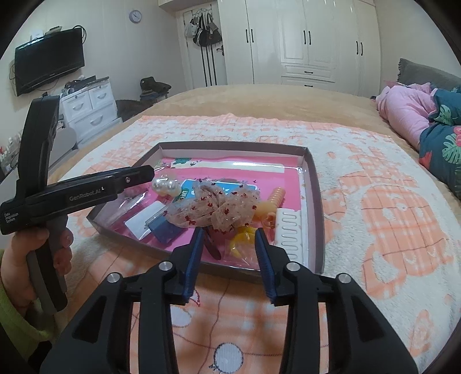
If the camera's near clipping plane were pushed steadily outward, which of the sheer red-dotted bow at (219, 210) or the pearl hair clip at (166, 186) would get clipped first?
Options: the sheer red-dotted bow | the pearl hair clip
the sheer red-dotted bow
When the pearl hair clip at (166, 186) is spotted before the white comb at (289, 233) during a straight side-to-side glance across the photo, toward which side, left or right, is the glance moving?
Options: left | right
right
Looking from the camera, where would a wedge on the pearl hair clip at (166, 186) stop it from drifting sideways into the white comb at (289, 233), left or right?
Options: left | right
right
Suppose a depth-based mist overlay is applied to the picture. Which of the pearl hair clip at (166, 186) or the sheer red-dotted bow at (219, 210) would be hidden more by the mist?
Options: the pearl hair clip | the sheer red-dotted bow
the pearl hair clip
